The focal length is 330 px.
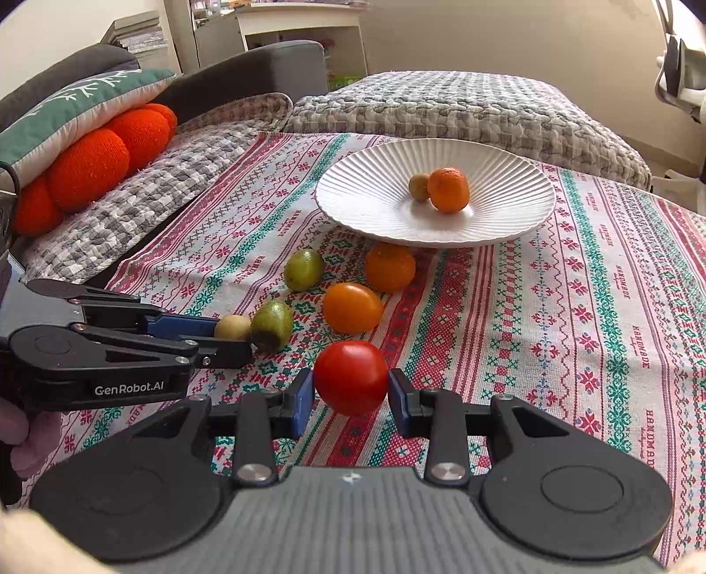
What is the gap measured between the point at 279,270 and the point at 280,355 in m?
0.087

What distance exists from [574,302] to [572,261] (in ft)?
0.165

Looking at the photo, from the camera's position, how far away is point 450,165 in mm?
321

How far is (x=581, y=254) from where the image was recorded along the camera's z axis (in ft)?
0.751

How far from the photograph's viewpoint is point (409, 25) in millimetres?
1348

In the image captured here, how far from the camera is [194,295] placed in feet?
0.854

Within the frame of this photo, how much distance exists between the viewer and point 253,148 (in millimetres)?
465

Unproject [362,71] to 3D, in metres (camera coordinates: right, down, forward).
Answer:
(0.075, -1.353, 1.607)

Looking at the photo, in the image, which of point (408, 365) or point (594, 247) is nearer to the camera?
point (408, 365)

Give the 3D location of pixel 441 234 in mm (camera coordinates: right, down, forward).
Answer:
(73, -52, 252)

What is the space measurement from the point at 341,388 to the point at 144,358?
0.087 m

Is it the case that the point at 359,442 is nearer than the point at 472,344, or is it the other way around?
the point at 359,442

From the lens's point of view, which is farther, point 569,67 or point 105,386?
point 569,67

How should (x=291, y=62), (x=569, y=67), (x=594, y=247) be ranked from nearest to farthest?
(x=594, y=247)
(x=291, y=62)
(x=569, y=67)

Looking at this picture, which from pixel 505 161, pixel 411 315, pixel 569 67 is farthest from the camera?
pixel 569 67

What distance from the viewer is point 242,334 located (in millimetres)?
202

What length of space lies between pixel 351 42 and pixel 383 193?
1838 mm

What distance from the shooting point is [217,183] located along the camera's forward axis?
0.415 m

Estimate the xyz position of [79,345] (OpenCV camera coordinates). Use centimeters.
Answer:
(-11.4, 1.9, 10.2)

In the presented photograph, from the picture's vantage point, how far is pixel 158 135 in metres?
0.426

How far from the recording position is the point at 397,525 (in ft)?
0.141

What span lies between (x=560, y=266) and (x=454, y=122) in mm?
286

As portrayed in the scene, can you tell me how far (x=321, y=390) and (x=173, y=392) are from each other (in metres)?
0.068
